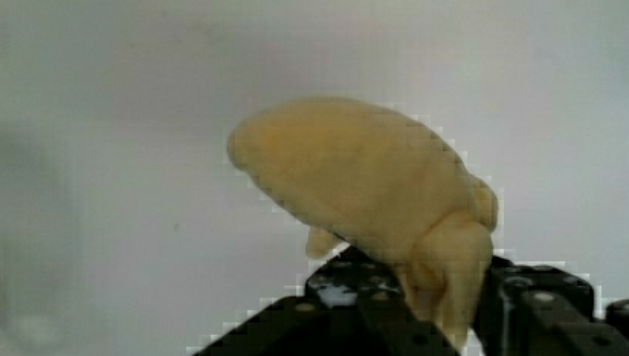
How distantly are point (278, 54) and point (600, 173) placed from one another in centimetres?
19.3

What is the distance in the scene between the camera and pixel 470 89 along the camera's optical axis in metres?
0.263

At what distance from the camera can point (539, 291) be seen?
0.119 metres

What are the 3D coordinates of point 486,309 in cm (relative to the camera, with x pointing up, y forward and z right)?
(-3.9, 14.0, 5.1)

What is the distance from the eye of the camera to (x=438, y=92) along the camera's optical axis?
0.865ft

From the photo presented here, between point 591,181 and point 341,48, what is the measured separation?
15.8 cm

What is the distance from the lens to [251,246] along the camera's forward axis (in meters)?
0.266

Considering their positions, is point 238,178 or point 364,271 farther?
point 238,178

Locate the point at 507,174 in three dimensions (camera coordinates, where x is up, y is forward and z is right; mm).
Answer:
(2, 261, 107)

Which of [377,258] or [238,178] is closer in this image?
[377,258]

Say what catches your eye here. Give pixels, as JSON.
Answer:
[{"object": "banana", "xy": [365, 191]}]

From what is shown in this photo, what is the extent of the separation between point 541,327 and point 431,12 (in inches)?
8.02

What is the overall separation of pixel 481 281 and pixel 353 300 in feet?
0.155

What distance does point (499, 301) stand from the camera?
0.129 metres

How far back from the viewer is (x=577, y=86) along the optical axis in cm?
26.1

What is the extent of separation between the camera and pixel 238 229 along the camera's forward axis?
0.266 metres

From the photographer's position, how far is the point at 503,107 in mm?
262
